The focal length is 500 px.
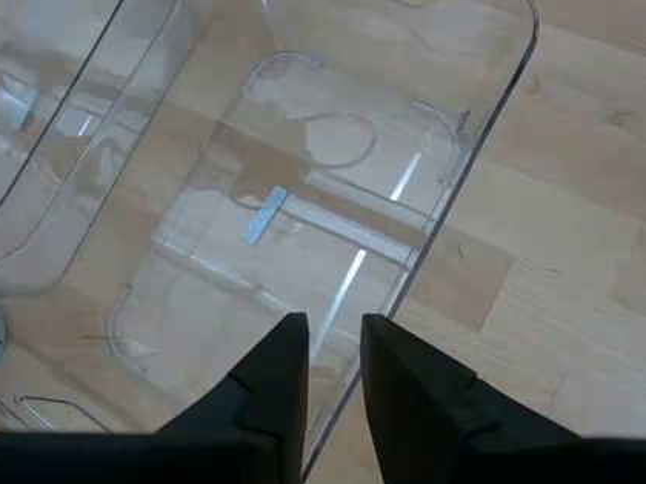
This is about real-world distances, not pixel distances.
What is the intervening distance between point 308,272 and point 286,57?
14.6 centimetres

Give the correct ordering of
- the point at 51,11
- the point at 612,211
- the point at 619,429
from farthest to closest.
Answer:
1. the point at 51,11
2. the point at 612,211
3. the point at 619,429

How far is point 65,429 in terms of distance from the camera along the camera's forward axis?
29.4 cm

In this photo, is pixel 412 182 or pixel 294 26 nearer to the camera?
pixel 412 182

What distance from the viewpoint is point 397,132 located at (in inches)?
12.21

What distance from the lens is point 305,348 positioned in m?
0.088

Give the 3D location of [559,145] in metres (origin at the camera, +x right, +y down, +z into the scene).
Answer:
(0.136, -0.056, 0.296)

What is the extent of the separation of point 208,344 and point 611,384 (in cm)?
22.0

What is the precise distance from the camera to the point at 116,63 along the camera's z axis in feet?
1.138

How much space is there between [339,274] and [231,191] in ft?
0.286

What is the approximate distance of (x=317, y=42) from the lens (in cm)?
33.0

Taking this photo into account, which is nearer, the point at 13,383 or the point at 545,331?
the point at 545,331

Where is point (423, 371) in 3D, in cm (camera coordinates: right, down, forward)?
(1.5, 2.0, 7.7)

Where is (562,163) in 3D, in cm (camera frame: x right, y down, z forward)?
(13.6, -4.5, 29.4)

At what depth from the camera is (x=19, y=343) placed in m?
0.310

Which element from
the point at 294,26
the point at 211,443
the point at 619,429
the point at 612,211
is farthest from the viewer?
the point at 294,26

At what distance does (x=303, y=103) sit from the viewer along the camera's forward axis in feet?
1.056

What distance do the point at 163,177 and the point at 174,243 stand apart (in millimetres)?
46

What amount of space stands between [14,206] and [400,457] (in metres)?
0.345

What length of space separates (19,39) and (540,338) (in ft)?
1.368

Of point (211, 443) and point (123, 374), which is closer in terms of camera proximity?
point (211, 443)

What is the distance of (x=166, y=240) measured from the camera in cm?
31.3

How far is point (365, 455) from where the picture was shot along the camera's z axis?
27.2 centimetres
